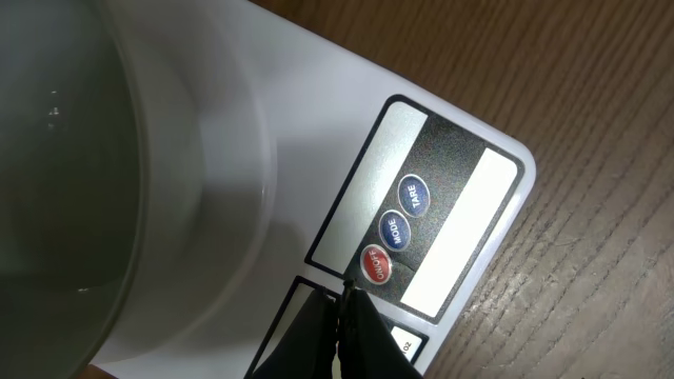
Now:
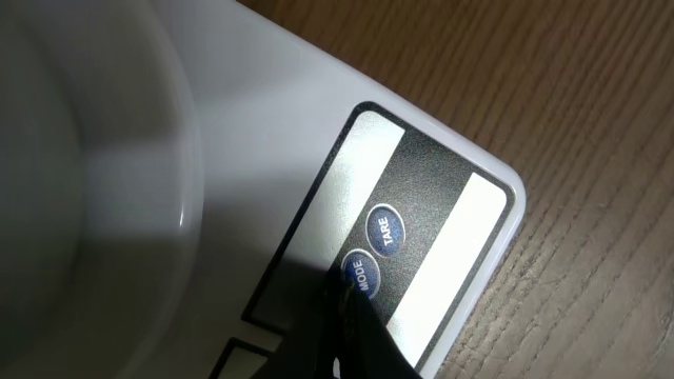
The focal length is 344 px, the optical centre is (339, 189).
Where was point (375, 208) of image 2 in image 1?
[405, 178]
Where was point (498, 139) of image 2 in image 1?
[515, 120]
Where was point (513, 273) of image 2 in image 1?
[530, 235]
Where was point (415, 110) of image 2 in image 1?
[438, 100]
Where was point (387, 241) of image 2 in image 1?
[415, 204]
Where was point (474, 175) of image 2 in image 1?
[488, 150]
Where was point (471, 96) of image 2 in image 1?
[489, 84]
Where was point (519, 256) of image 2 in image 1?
[536, 221]
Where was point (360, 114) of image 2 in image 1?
[392, 104]
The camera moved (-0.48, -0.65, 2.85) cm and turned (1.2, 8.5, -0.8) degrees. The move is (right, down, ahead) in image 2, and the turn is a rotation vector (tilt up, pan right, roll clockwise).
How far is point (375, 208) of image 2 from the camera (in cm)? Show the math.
Same point in image 1: (405, 178)
Lens distortion: small
With the camera's turn undone = (405, 178) rotated by (-1.2, -8.5, 0.8) degrees = (353, 186)
Disparity in x = 353 - 375 = -22 px
Pixels from centre = 353 - 339 = 14 px
Depth = (focal length * move right - pixels from centre * move ahead) / disparity = (344 * (-0.48) - 14 * 2.85) / (-22) = (-165.12 - 39.9) / (-22) = -205.02 / (-22) = 9.3 cm
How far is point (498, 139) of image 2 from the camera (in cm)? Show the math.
Same point in image 1: (515, 120)
Lens distortion: small
With the camera's turn undone = (515, 120) rotated by (-1.2, -8.5, 0.8) degrees = (455, 133)
Disparity in x = 455 - 498 = -43 px
Pixels from centre = 455 - 339 = 116 px
Depth = (focal length * move right - pixels from centre * move ahead) / disparity = (344 * (-0.48) - 116 * 2.85) / (-43) = (-165.12 - 330.6) / (-43) = -495.72 / (-43) = 11.5 cm
